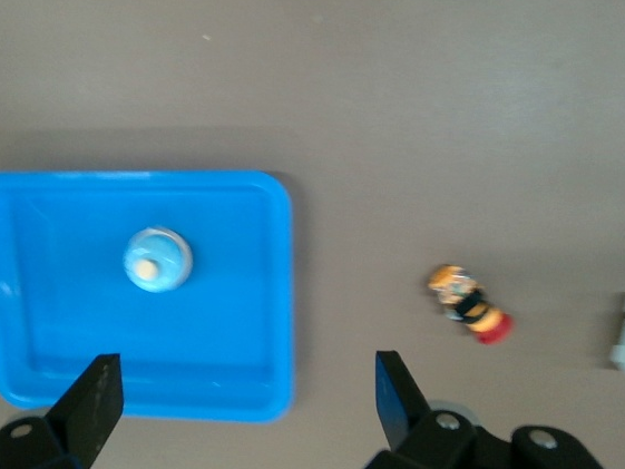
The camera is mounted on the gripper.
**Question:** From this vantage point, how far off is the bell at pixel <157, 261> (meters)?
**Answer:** It's roughly 0.419 m from the lens.

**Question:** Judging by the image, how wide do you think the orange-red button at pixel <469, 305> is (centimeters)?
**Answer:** It's about 4.0 cm across.

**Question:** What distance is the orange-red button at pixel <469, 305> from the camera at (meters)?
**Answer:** I'd say 0.403 m.

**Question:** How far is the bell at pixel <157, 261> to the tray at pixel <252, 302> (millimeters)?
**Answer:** I'd say 108 mm.

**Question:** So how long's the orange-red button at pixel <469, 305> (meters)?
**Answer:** That's around 0.084 m.

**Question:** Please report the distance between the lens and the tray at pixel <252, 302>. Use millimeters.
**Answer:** Roughly 455 mm from the viewpoint.

